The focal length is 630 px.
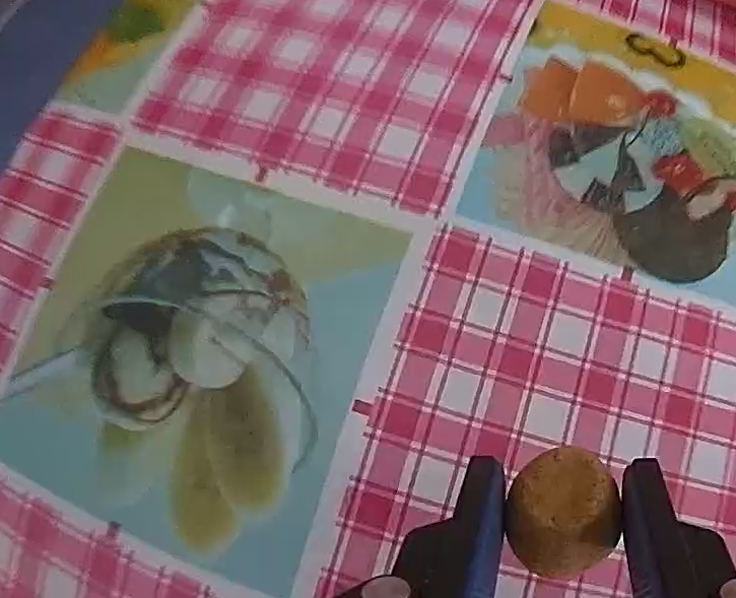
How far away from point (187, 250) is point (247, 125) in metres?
0.05

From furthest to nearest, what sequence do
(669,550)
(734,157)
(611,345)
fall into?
(734,157), (611,345), (669,550)

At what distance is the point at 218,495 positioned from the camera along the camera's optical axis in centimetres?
16.8

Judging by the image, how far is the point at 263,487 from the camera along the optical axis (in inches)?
6.62

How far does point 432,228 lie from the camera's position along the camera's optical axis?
0.19 m

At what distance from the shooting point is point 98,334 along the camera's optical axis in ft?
0.61

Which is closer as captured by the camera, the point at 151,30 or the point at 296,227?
the point at 296,227

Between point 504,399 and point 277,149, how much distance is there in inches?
4.36

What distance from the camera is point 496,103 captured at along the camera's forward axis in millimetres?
209

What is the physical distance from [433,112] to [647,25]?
0.362 ft

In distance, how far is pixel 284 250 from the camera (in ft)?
0.64

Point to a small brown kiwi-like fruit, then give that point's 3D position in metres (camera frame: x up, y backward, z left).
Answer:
(563, 525), at (-0.040, -0.101, -0.033)

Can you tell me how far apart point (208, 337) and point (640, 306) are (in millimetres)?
133

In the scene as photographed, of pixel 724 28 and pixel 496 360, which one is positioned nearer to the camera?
pixel 496 360

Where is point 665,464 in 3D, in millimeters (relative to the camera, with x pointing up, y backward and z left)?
(-50, -163, -85)

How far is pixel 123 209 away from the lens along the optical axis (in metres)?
0.20

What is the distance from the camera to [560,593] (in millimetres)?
152

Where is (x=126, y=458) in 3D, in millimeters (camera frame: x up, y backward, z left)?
(-45, -172, 74)
